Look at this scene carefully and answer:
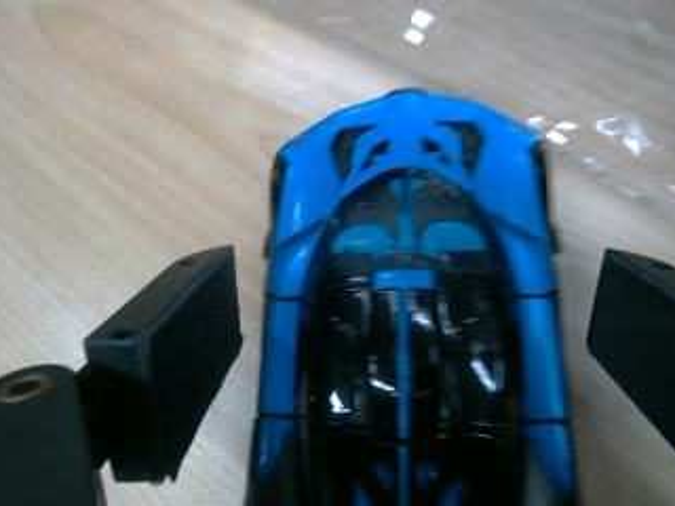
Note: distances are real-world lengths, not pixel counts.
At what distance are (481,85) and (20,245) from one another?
157 millimetres

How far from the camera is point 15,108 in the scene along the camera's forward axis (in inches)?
6.99

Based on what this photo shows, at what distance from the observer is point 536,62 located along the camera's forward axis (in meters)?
0.142

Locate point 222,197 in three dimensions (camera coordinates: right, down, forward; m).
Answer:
(-0.035, -0.017, 0.146)

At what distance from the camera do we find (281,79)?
15.9 centimetres

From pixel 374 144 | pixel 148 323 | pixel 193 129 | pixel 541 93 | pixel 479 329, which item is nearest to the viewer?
pixel 148 323

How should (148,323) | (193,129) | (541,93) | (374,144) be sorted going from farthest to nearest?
(193,129) → (541,93) → (374,144) → (148,323)

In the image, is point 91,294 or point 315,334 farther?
point 91,294

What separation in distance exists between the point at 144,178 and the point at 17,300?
0.173ft

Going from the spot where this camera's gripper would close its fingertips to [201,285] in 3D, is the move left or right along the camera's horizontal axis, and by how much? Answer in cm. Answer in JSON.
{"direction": "left", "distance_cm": 3.9}

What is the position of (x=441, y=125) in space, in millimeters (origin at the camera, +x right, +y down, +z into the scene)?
(27, -33, 118)

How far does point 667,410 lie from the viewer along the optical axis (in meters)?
0.069

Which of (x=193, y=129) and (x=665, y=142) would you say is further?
(x=193, y=129)

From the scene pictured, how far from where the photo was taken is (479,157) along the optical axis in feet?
0.358

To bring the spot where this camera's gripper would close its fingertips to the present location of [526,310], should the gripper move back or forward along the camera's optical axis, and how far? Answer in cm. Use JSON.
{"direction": "back", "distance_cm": 1.9}

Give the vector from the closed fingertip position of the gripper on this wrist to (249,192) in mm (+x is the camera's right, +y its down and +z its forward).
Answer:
(-43, -25, 33)

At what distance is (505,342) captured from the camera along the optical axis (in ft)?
0.292

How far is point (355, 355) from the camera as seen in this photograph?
89mm

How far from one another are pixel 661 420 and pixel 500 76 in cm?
11.0

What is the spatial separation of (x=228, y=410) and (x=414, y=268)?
6.3cm

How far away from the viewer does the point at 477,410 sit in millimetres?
83

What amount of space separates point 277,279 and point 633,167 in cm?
10.3

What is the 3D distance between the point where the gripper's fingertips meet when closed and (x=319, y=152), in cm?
3.9

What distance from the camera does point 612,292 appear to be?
8.2 centimetres

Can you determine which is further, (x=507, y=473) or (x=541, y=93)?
(x=541, y=93)

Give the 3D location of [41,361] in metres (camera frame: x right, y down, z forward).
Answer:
(-0.084, 0.031, 0.136)
